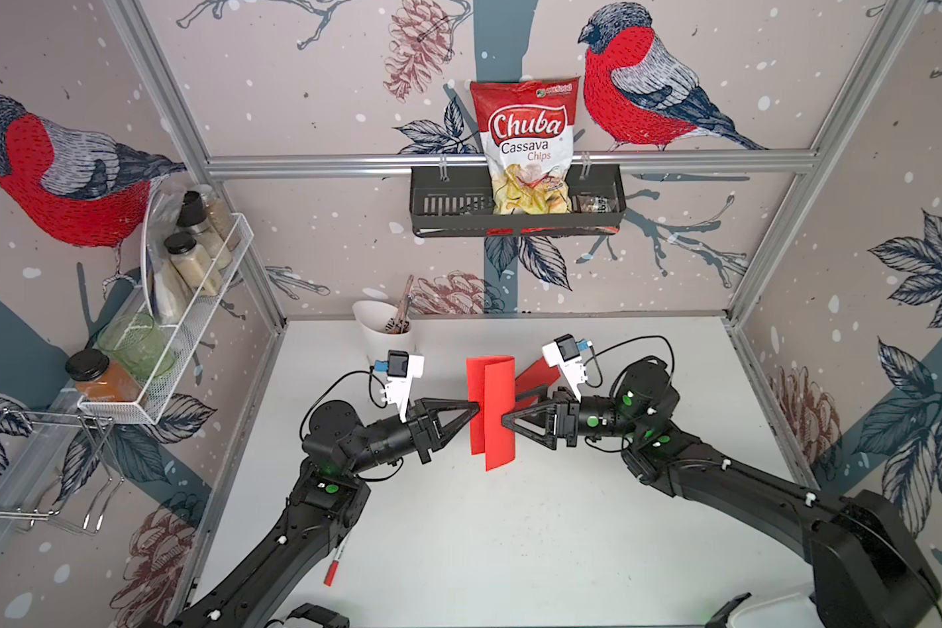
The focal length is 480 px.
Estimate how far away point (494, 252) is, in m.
1.16
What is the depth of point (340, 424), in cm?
57.3
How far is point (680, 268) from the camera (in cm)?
120.4
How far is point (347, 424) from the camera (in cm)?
57.3
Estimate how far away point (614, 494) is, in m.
0.93
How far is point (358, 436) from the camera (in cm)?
58.7
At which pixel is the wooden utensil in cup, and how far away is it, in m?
(395, 325), 1.111 m
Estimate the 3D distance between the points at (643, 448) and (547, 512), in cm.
32.4
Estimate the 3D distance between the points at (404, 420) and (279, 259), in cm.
72.0
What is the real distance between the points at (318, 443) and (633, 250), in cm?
90.0
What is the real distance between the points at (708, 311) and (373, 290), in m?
0.88
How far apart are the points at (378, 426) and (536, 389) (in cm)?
23.9
